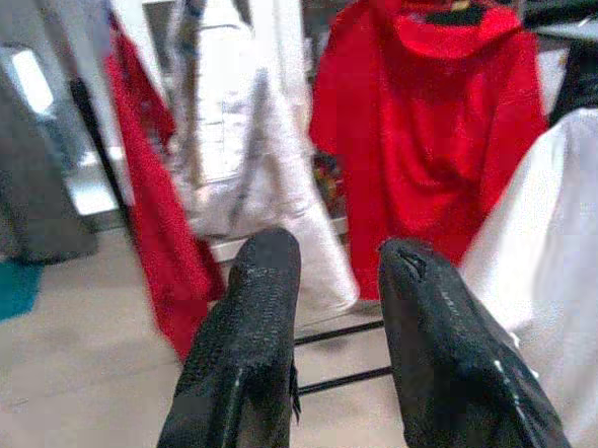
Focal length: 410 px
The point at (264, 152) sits 21.2 in from the camera.
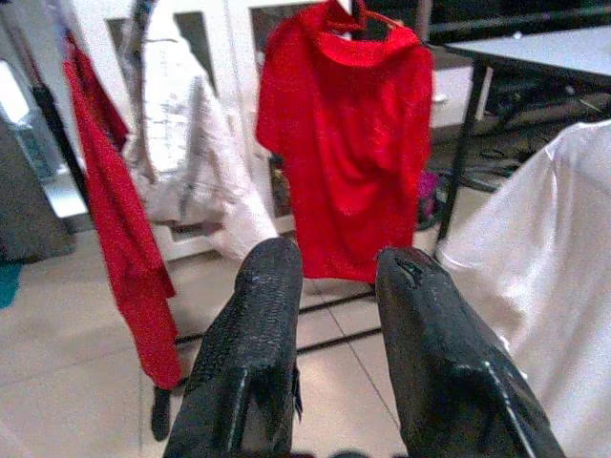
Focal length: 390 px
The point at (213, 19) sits 37.6 in from the camera.
